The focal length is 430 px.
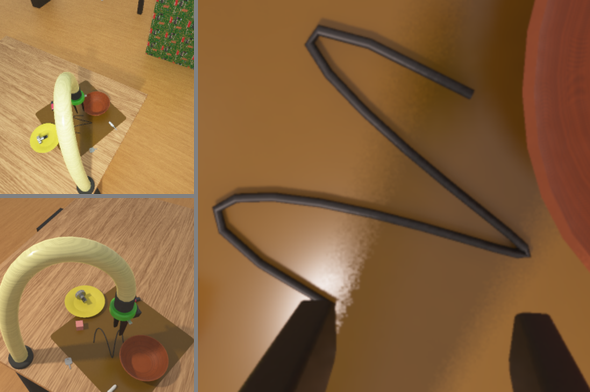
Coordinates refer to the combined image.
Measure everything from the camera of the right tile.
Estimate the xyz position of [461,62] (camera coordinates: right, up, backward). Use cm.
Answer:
(2.6, 5.2, -16.4)

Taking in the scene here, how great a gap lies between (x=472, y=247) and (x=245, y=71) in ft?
0.398

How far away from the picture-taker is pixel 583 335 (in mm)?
205

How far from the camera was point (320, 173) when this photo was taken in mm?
188

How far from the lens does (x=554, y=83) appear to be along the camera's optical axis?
0.134m

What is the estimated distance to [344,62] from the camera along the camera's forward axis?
16.9 centimetres

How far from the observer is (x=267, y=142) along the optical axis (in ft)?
0.607

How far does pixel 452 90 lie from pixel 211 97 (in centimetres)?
9.8

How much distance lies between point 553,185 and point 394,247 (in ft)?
0.297

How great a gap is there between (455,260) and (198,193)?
11.9 centimetres

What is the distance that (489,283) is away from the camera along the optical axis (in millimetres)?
199

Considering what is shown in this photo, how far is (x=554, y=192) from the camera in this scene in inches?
4.85

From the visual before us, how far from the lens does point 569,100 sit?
14.4 centimetres

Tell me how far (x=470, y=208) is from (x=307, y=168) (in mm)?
72

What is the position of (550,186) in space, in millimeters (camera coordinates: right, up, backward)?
(44, 3, -120)

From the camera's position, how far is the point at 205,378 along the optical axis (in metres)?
0.238

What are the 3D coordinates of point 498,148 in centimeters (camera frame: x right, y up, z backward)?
(4.3, 2.0, -17.5)
